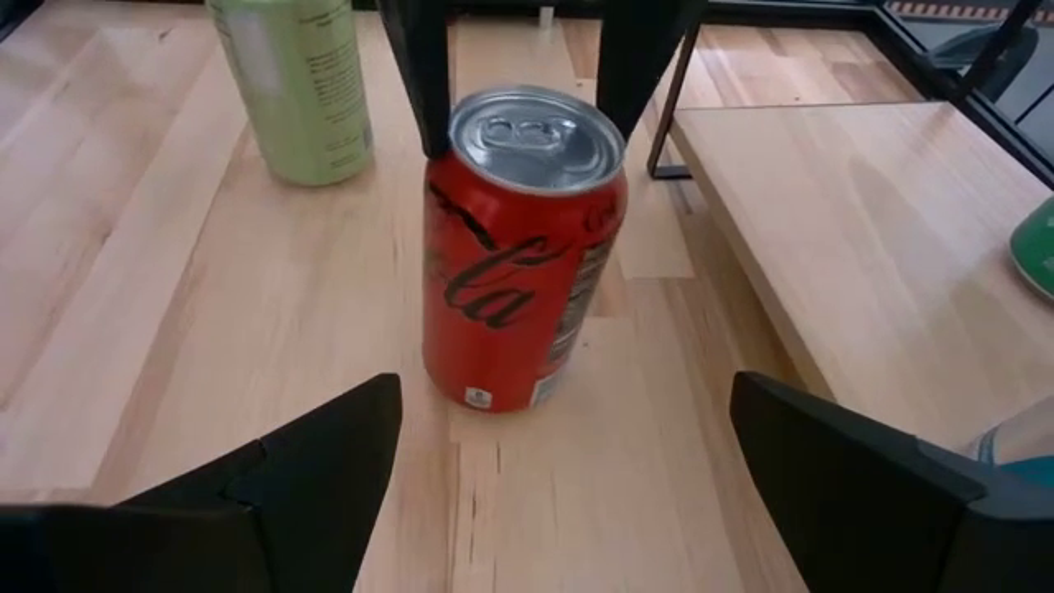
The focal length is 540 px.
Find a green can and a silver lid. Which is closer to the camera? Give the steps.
Green can: at (290, 46), depth ≈ 25.0 cm
Silver lid: at (532, 137), depth ≈ 16.2 cm
Comparison: 16.2 < 25.0
Closer to the camera: silver lid
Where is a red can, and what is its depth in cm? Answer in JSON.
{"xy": [524, 188], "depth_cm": 14.8}
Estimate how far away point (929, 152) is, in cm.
30.5
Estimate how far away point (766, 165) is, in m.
0.287
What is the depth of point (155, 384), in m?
0.233
